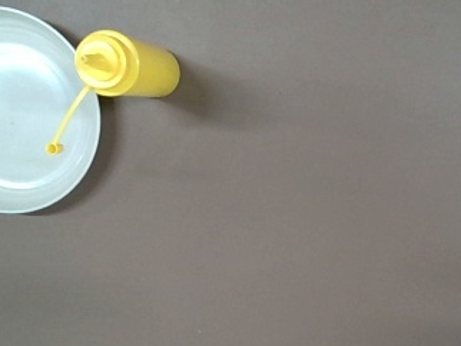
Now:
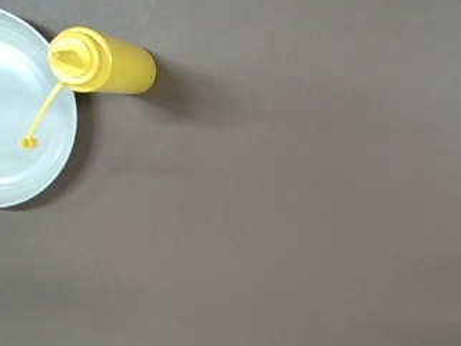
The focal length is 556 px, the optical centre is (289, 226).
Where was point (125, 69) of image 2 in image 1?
[150, 72]
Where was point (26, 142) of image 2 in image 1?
[52, 147]
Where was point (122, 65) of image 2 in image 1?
[147, 67]
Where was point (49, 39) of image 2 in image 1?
[74, 42]
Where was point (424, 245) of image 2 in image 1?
[453, 249]
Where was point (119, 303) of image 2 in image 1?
[142, 309]
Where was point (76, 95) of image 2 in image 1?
[100, 98]
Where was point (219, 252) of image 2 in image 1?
[244, 257]
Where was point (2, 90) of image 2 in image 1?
[24, 94]
